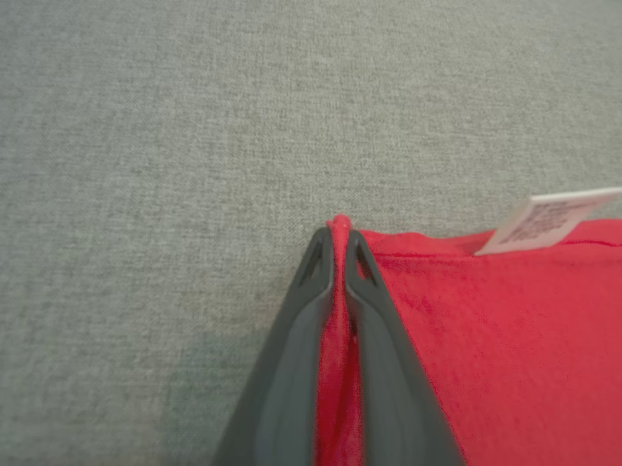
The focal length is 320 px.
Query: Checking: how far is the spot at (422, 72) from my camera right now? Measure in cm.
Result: 13cm
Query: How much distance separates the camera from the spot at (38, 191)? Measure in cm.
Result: 10cm
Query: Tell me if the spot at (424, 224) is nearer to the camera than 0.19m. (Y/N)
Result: Y
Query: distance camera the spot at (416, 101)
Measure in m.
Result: 0.12m
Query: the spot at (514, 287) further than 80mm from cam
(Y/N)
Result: Y
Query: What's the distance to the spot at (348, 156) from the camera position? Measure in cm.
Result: 11cm
